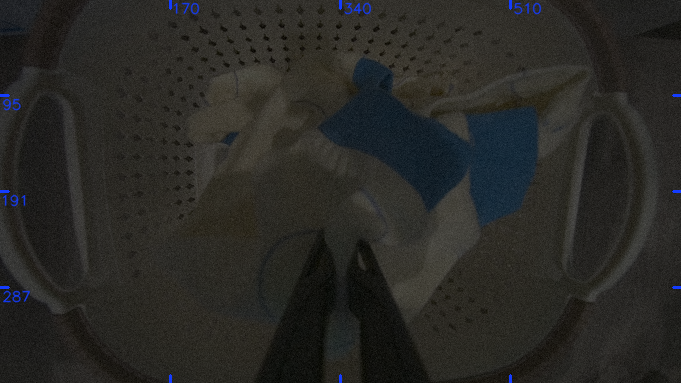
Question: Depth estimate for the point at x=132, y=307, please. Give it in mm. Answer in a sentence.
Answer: The point at x=132, y=307 lies at roughly 187 mm from the camera.

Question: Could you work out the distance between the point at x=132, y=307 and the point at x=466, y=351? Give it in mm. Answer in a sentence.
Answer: distance from the point at x=132, y=307 to the point at x=466, y=351 is roughly 222 mm

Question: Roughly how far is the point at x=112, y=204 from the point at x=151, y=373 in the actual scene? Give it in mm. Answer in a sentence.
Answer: Going straight from the point at x=112, y=204 to the point at x=151, y=373 covers 114 mm.

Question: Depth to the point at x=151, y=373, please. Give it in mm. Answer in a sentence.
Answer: The point at x=151, y=373 is at a depth of 162 mm.

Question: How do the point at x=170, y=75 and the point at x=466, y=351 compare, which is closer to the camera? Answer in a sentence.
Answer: Looking at the point at x=170, y=75 and the point at x=466, y=351, the camera sits closer to the point at x=466, y=351.

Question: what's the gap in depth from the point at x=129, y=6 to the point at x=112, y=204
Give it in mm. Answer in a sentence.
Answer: Along the depth axis, the point at x=112, y=204 lies beyond the point at x=129, y=6 by 44 mm.

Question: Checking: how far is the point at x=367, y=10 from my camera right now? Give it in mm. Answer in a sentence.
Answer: The point at x=367, y=10 sits 162 mm from the camera.

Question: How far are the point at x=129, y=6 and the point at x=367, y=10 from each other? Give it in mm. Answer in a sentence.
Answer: The segment joining the point at x=129, y=6 and the point at x=367, y=10 has a length of 132 mm.

